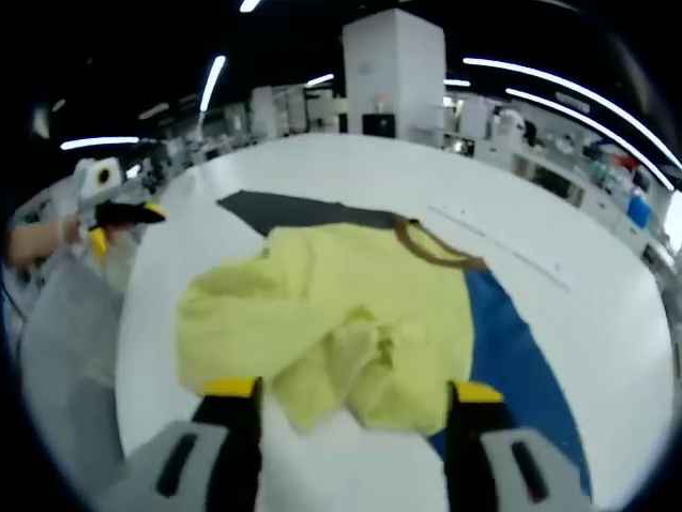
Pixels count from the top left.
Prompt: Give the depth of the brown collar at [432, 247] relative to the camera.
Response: 10.8 in

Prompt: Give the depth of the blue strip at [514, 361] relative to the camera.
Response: 5.6 in

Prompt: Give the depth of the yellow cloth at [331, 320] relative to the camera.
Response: 7.3 in

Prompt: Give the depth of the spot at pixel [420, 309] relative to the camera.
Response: 7.9 in

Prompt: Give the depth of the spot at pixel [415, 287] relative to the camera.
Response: 8.8 in

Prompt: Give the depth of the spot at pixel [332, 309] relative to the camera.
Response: 7.7 in

